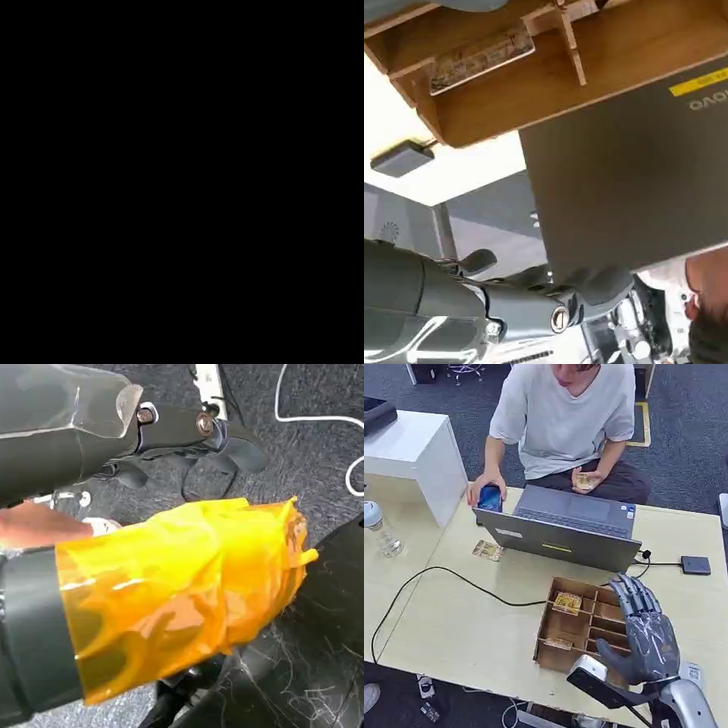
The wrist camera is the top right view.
Relative to the camera, the surface at (399, 128) sits at a depth of 43 centimeters.
Looking through the camera, the card at (480, 58) is about 18 centimeters away.
Between the surface at (491, 161) and the surface at (697, 74), the one more in the foreground is the surface at (697, 74).
The depth of the surface at (402, 149) is 46 centimeters.
distance from the surface at (711, 70) to the card at (480, 58) is roughly 23 centimeters
The camera is separated from the surface at (671, 161) by 28 centimeters.
Comparing the surface at (711, 70) and the surface at (683, 221), the smaller distance from the camera belongs to the surface at (683, 221).
